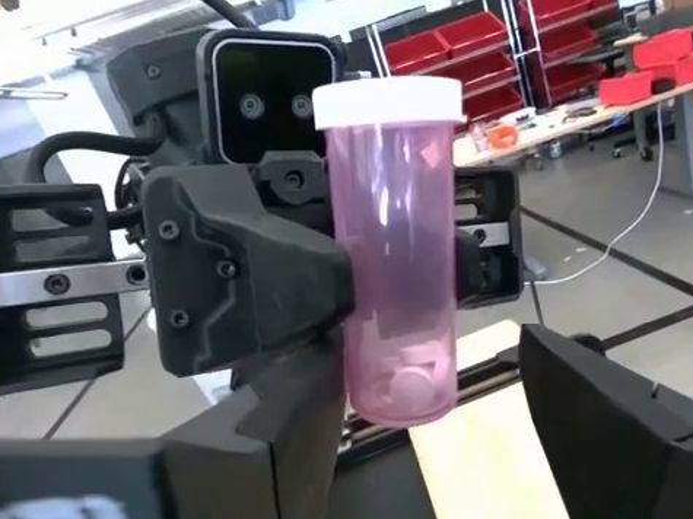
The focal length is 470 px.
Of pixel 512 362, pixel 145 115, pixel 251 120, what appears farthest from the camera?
pixel 512 362

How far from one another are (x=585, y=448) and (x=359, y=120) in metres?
0.07

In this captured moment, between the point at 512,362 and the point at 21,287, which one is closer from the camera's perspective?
the point at 21,287

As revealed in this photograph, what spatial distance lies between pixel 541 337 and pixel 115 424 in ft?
10.43

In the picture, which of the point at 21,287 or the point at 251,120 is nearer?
the point at 21,287

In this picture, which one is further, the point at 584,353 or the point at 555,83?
the point at 555,83

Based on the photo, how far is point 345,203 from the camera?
10.0 cm

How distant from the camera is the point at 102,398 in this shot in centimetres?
323.1

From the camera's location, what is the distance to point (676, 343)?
175.2 cm

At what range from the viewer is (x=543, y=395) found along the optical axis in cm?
8.9

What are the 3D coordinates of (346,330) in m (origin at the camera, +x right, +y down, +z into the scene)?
(0.000, 0.016, 0.105)

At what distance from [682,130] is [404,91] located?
3.39m

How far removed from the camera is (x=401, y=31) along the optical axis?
13.686ft

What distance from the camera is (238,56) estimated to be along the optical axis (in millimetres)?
170

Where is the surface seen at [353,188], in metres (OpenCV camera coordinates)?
(0.002, -0.014, 0.097)

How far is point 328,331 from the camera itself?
10.0 cm

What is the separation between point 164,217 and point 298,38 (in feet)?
0.28

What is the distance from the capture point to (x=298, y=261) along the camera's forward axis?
0.327 feet

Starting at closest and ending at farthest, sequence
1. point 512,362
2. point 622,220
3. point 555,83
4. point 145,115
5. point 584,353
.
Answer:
point 584,353 < point 145,115 < point 512,362 < point 622,220 < point 555,83

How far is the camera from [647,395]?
0.07 meters

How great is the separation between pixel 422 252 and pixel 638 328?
7.235 feet

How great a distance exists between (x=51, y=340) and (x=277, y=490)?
0.13 metres

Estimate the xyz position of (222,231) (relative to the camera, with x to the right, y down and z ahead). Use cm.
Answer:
(-3.2, -0.7, 12.6)
